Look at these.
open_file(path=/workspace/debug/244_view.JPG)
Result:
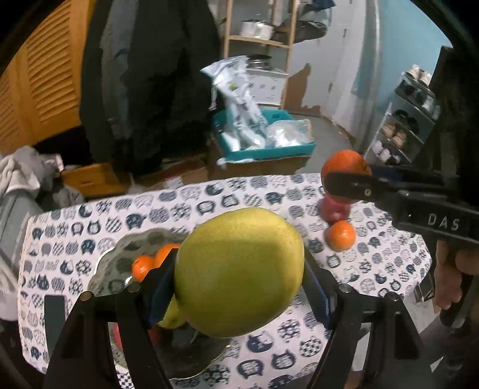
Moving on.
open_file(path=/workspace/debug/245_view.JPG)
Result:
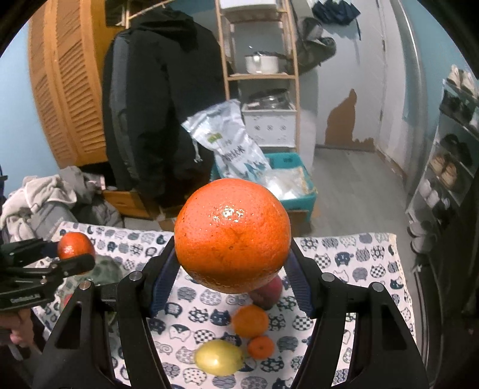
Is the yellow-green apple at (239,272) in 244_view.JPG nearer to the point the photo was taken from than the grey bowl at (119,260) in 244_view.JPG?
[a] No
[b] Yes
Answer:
b
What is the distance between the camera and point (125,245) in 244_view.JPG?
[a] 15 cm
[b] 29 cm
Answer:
b
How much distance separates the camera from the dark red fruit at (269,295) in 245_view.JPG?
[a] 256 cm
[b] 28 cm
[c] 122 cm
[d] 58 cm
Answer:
b
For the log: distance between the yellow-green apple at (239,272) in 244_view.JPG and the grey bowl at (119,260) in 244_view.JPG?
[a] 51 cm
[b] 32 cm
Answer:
b
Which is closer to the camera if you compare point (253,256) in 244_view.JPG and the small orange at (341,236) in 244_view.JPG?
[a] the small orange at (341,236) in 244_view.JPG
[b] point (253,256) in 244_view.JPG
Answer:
b
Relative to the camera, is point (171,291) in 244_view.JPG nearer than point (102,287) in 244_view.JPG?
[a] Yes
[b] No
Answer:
a
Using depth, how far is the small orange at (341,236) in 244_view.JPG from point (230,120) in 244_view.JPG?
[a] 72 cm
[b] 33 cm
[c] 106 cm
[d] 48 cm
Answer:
d
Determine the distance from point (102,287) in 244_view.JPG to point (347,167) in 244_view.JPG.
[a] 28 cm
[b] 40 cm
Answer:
b
